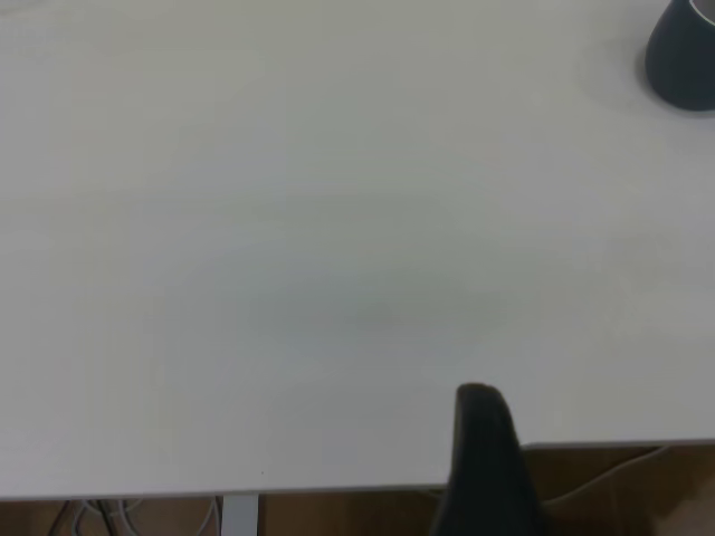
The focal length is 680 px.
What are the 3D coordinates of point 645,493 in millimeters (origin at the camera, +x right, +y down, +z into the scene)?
(501, 389, 1238)

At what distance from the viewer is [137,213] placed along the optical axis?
541 mm

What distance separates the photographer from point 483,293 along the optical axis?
19.95 inches

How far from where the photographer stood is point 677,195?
0.539 meters

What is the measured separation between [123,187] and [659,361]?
0.426 metres

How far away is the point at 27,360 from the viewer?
491 millimetres

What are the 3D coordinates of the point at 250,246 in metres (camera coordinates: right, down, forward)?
(-0.088, -0.023, 0.527)

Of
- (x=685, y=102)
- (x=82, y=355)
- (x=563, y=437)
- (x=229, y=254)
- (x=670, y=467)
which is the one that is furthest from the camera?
(x=670, y=467)

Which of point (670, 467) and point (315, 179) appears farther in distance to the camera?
point (670, 467)

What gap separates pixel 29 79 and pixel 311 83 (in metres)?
0.245

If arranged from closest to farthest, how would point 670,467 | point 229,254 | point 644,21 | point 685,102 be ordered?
point 229,254, point 685,102, point 644,21, point 670,467

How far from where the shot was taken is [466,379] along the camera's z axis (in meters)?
0.479

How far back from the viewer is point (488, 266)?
1.693ft

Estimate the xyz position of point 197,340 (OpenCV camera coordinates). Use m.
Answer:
(-0.121, 0.046, 0.495)

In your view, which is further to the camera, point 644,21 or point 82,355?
point 644,21

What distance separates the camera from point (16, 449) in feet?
1.524

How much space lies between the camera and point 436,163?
1.825 ft

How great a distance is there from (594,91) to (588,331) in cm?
22.0

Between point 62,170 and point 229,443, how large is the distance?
0.270 m

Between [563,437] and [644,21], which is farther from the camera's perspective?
[644,21]

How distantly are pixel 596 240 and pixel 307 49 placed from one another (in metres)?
0.299

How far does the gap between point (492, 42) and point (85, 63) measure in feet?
1.177

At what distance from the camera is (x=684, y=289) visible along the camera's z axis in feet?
1.658
